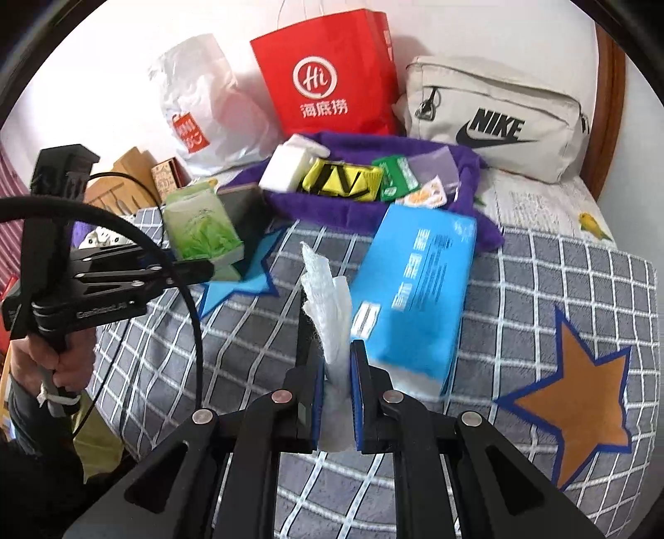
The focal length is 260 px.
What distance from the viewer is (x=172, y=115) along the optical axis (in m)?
0.363

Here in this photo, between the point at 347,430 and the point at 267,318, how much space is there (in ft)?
0.571

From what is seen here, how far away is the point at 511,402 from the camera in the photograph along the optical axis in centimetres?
15.2

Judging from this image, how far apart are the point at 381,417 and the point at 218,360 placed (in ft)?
0.698

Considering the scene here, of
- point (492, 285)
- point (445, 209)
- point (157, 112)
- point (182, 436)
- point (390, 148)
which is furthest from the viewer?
point (157, 112)

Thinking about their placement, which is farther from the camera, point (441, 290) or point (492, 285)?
point (492, 285)

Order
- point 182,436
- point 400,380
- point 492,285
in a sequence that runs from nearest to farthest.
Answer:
point 182,436, point 400,380, point 492,285

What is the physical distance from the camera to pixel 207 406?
20.7 cm

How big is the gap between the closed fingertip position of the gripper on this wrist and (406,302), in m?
0.065

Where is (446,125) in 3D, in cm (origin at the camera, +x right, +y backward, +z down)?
(17.3, -32.3, -24.8)

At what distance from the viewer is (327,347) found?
0.359ft

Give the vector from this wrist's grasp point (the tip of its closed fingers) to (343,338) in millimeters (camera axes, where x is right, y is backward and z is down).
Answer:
(2, 17, -11)

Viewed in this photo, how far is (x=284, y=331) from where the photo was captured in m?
0.242

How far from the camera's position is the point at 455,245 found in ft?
0.620

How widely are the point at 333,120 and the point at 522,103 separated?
33.8 cm

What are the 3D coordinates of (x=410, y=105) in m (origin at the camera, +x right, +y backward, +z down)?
(0.125, -0.350, -0.303)

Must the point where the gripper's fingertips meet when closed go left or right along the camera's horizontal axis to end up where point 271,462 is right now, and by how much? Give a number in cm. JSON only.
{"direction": "left", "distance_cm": 1.8}

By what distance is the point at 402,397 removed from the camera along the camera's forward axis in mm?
78

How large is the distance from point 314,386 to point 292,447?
1.00 inches

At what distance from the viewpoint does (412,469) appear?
4.8 centimetres

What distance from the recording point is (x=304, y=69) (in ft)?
1.069

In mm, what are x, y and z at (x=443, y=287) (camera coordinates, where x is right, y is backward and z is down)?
(75, -170, 4)

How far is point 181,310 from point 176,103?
0.414 meters

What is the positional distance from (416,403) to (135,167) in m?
1.128

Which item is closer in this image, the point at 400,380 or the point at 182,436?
the point at 182,436

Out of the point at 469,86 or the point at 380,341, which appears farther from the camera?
the point at 469,86

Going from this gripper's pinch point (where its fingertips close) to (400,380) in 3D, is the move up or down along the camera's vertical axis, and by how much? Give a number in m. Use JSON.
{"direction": "down", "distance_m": 0.030}
